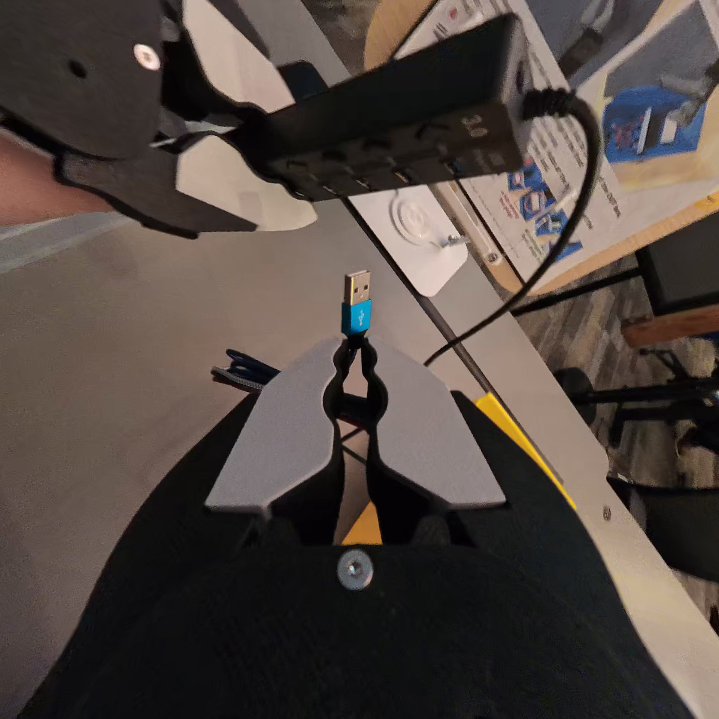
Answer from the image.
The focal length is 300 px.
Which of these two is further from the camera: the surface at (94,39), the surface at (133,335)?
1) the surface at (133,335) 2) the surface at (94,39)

1

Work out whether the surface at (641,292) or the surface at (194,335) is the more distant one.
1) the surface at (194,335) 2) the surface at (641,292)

2

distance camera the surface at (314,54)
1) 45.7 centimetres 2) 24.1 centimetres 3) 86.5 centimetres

1

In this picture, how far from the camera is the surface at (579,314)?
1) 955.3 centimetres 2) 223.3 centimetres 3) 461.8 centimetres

2

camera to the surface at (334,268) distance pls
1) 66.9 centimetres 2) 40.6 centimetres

2

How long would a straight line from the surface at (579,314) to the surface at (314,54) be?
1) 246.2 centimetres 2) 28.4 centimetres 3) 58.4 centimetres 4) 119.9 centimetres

1

